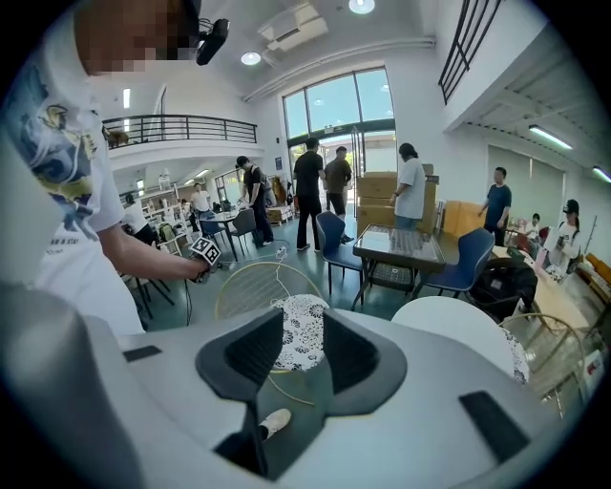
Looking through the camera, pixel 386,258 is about 86.8 cm away.
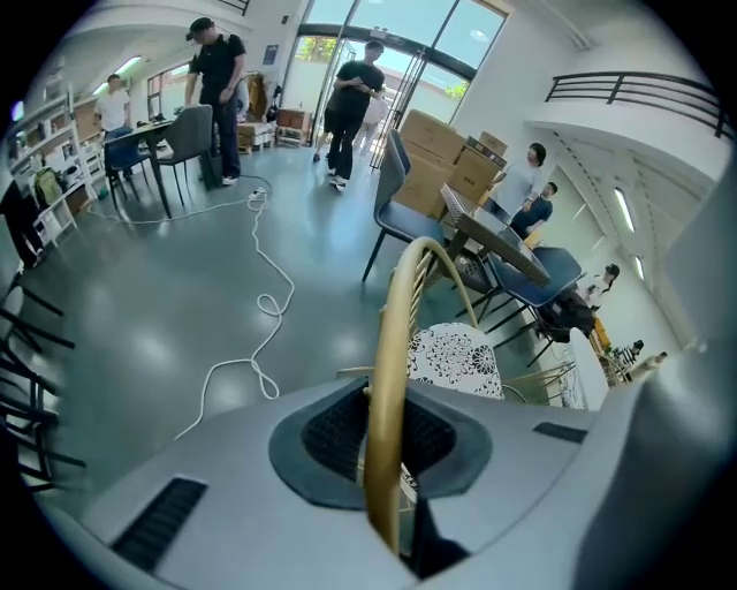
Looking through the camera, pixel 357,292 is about 107.6 cm away.
